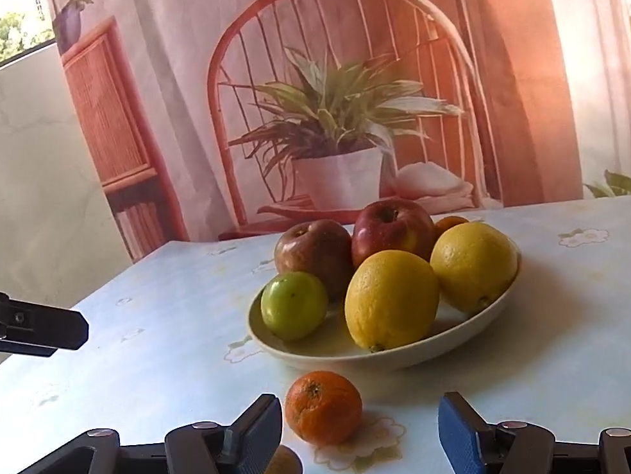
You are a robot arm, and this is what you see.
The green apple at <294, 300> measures 4.6 cm across.
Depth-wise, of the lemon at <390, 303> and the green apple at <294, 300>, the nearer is the lemon.
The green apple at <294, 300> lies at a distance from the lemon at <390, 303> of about 8.0 cm.
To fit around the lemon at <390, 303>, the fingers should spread 5.3 cm.
